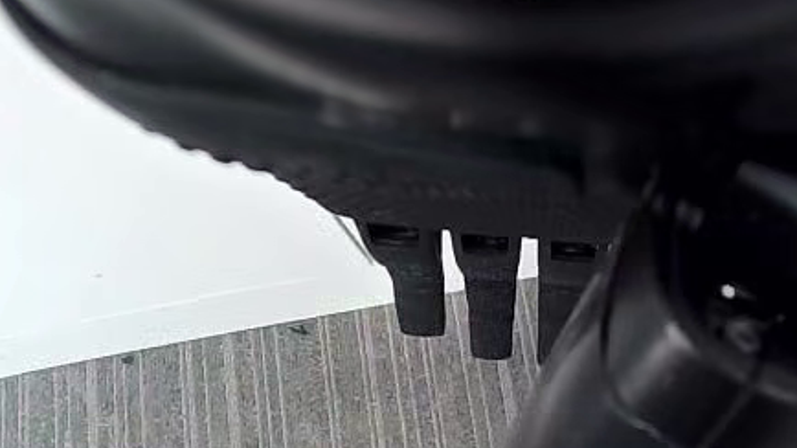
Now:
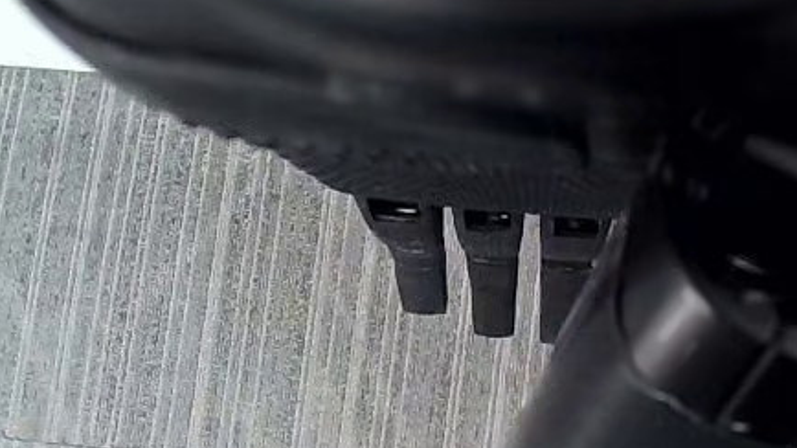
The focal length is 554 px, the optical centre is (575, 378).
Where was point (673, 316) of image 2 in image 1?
moved
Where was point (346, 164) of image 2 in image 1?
on the gripper
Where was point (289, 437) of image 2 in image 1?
out of view
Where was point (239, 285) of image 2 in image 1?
out of view
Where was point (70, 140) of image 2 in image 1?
out of view
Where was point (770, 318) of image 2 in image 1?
on the gripper
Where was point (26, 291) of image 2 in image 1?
out of view
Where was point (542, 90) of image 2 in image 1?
on the gripper
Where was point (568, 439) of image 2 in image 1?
on the gripper
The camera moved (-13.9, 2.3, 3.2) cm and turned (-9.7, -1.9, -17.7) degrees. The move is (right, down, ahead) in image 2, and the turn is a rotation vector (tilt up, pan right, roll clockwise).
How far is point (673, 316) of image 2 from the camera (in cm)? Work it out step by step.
Match in image 1: it moved, so can't triangulate
Depth ≈ 5.0 cm
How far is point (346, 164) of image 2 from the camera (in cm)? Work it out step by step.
Match in image 1: it moves with the camera, so can't triangulate
Depth ≈ 6.5 cm
